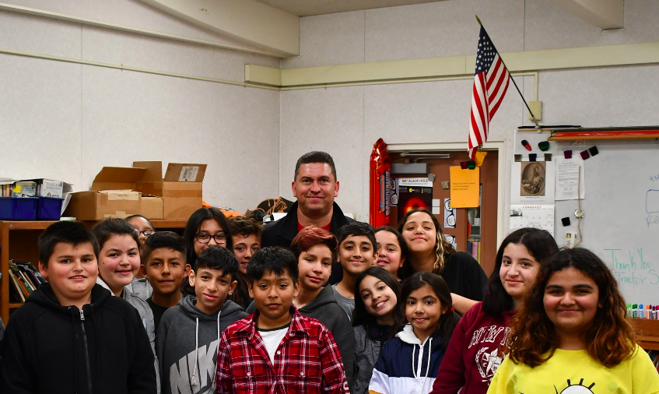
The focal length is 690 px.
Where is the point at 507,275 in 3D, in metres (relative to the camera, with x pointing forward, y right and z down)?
(2.13, 0.55, 0.24)

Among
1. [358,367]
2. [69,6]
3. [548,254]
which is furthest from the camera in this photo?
[69,6]

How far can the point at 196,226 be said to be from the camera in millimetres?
3197

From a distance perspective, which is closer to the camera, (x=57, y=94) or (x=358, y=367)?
(x=358, y=367)

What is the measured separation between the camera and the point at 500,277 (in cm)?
217

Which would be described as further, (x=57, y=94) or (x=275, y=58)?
(x=275, y=58)

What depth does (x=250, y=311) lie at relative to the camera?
272 centimetres

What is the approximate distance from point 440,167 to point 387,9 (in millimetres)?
1605

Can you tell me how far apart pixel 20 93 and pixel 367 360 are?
3.72 metres

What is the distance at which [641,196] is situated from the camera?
553cm

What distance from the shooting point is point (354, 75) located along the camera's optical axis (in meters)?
6.75

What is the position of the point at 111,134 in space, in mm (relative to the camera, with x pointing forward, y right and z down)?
(5664, -1795, -516)

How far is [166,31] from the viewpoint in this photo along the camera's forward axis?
6062 mm

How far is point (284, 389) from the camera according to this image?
2340 millimetres

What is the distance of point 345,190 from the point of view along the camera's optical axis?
6801 mm

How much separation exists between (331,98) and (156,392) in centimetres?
484

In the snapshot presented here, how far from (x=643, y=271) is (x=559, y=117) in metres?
1.43

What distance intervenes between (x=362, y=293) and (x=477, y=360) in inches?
28.1

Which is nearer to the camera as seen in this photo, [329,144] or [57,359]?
[57,359]

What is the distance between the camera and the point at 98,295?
232 centimetres

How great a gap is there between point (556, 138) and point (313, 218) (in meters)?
3.17

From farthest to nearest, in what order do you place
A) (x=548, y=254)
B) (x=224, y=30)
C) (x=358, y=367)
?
(x=224, y=30) → (x=358, y=367) → (x=548, y=254)

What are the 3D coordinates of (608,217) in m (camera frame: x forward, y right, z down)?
(5.65, 2.29, 0.17)
